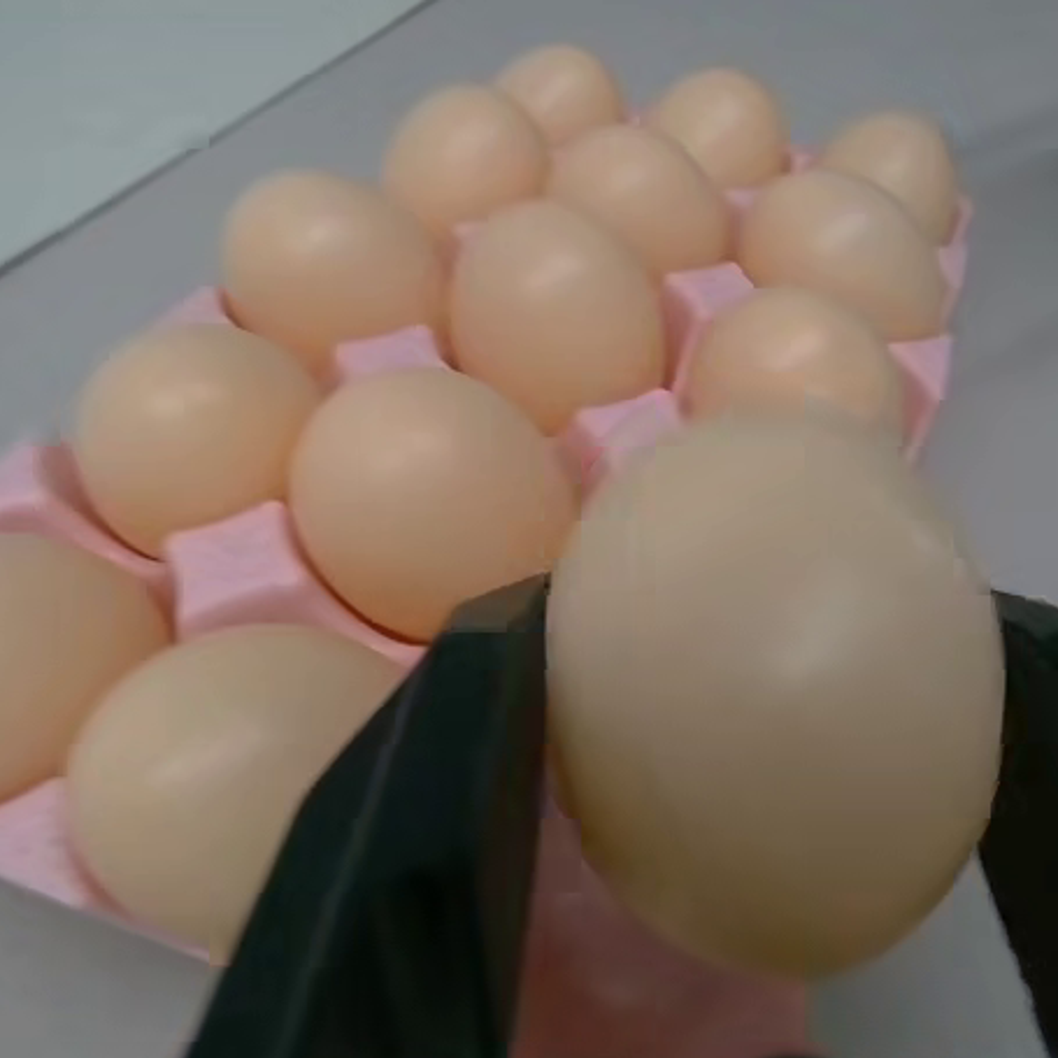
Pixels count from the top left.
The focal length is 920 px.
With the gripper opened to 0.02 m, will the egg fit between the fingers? No
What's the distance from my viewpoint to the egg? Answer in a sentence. It's roughly 0.071 m from the lens.
